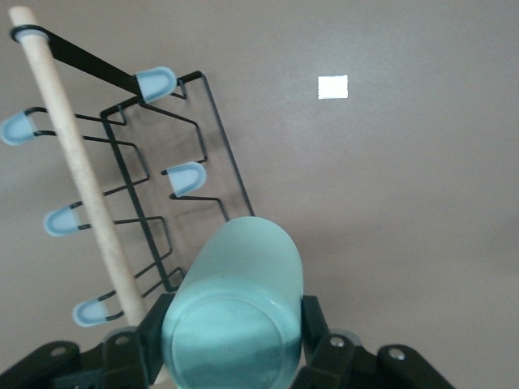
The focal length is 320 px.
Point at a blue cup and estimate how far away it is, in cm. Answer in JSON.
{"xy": [231, 327], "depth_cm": 12.1}
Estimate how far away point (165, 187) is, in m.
0.375
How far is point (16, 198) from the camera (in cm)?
40.1
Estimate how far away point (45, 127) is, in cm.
37.7
